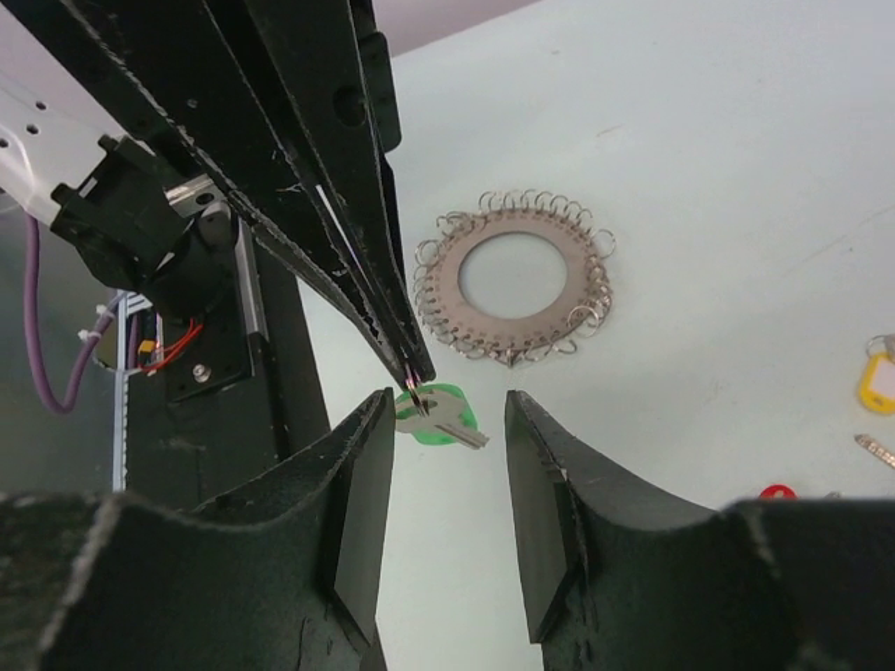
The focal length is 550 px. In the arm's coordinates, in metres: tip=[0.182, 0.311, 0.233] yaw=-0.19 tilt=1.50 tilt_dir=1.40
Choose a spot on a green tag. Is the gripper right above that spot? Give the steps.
Green tag: at (424, 436)
Where the gripper would land: (521, 571)
Error right in the picture ≈ -0.015 m
Error up in the picture ≈ 0.004 m
Picture right, in the arm's axes = (cos(yaw), sin(yaw)) = (cos(-0.19), sin(-0.19)) = (0.982, -0.189)
Picture up, in the arm's axes = (-sin(yaw), cos(yaw)) = (0.189, 0.982)
Move = error right × picture right + error up × picture up = -0.015 × (0.982, -0.189) + 0.004 × (0.189, 0.982) = (-0.014, 0.007) m
New position = tip + move = (0.182, 0.311) + (-0.014, 0.007) = (0.168, 0.318) m
Distance to move = √((-0.014)² + 0.007²) = 0.016 m
Lined up (within 0.02 m)? 0.016 < 0.02, so yes
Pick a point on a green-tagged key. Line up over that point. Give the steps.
Green-tagged key: at (449, 422)
Where the gripper would land: (521, 571)
Error right in the picture ≈ -0.005 m
Error up in the picture ≈ 0.006 m
Picture right, in the arm's axes = (cos(yaw), sin(yaw)) = (cos(-0.19), sin(-0.19)) = (0.982, -0.189)
Picture up, in the arm's axes = (-sin(yaw), cos(yaw)) = (0.189, 0.982)
Move = error right × picture right + error up × picture up = -0.005 × (0.982, -0.189) + 0.006 × (0.189, 0.982) = (-0.004, 0.007) m
New position = tip + move = (0.182, 0.311) + (-0.004, 0.007) = (0.178, 0.318) m
Distance to move = √((-0.004)² + 0.007²) = 0.008 m
Lined up before moving (within 0.02 m)? 0.008 < 0.02, so yes
